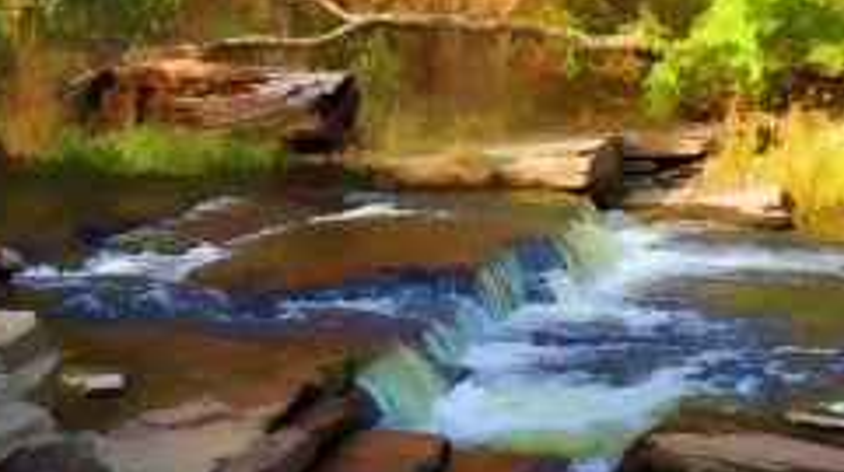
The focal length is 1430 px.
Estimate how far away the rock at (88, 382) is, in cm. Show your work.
Opposite edges: (59, 384), (126, 384)
Real span ≈ 26.0 cm
Span in the image = 126 − 59 = 67 px
Depth = focal length × real span ÷ span in the image = 1430 × 26.0 ÷ 67 = 554.9 cm
